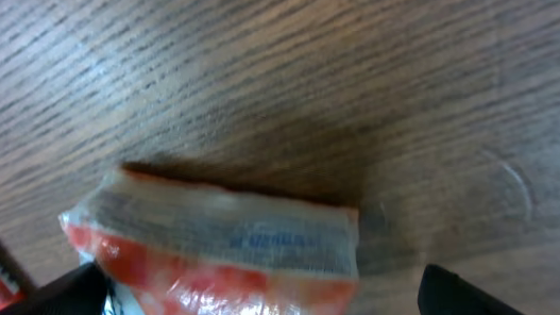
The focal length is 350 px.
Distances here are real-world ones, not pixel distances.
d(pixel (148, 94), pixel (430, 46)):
7.1 cm
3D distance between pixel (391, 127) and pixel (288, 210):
3.4 cm
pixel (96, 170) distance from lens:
10.5 cm
